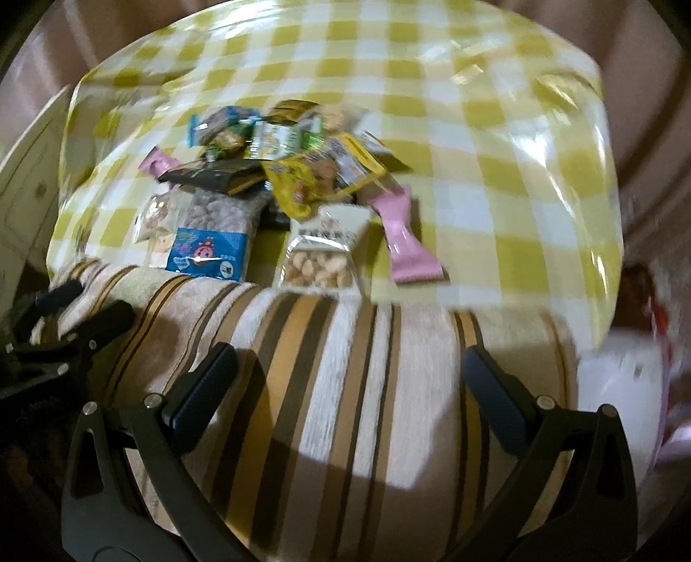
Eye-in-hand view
Depth to the spot at pixel 218,364, please. [centimetres]
9.0 cm.
Relative to the spot at pixel 172,288, how far back does the spot at pixel 349,220 sit? [centimetres]
6.3 cm.
Which is further off, the spot at pixel 153,362 or the spot at pixel 542,266?
The spot at pixel 542,266.
distance from the spot at pixel 172,288 to the spot at pixel 542,266? [centimetres]
29.8 cm.
What's the z-distance of the spot at pixel 170,375 from the camera? [centimetres]
10.3 cm.
What is the true 3D distance from the spot at pixel 218,364 to the spot at pixel 170,375? [centimetres]
4.4 cm.
Find the distance between the spot at pixel 525,263 and the camera. [centimetres]
20.4 cm.
